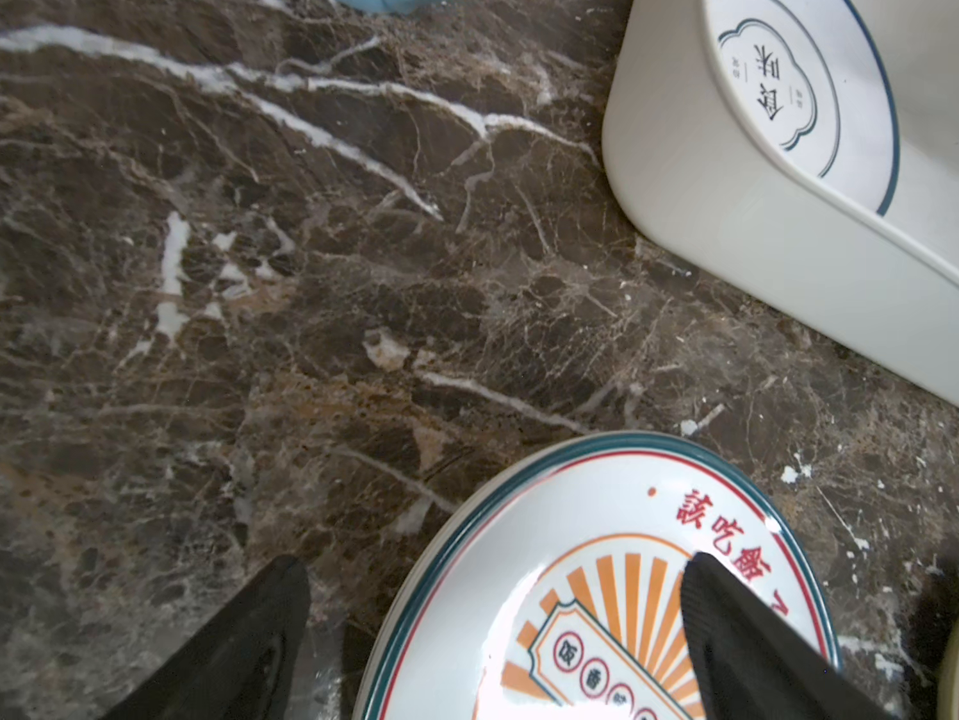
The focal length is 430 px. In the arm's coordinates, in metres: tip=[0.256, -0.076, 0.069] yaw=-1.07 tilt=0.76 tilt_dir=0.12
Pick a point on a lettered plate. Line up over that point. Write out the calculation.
Lettered plate: pixel (533, 625)
Going straight down, the gripper lands at: (444, 544)
Gap right in the image ≈ 0.034 m
Gap up in the image ≈ -0.028 m
Image right, in the arm's axes = (cos(yaw), sin(yaw)) = (cos(-1.07), sin(-1.07)) = (0.480, -0.877)
Image up, in the arm's axes = (-sin(yaw), cos(yaw)) = (0.877, 0.480)
Move = gap right * image right + gap up * image up = 0.034 * (0.480, -0.877) + (-0.028) * (0.877, 0.480) = (-0.008, -0.043) m
Goal = tip + move = (0.256, -0.076) + (-0.008, -0.043) = (0.248, -0.119) m
Length of the move = sqrt((-0.008)^2 + (-0.043)^2) = 0.044 m
Lined up before the move (within 0.02 m)? 0.044 >= 0.02, so no
